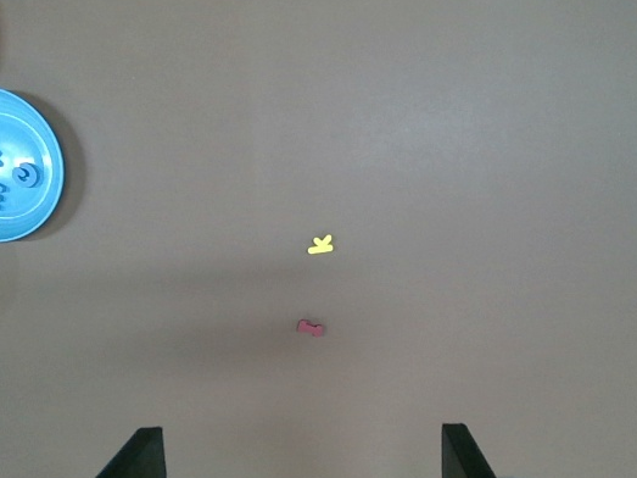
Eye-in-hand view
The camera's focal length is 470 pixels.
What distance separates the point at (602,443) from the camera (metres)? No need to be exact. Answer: 0.64 m
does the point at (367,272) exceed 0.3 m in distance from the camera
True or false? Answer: true
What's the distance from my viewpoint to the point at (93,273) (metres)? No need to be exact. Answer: 0.66 m
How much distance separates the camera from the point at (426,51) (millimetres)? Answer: 599 mm
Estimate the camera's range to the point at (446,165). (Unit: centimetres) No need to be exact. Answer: 61 cm
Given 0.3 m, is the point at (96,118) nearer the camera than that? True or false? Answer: false
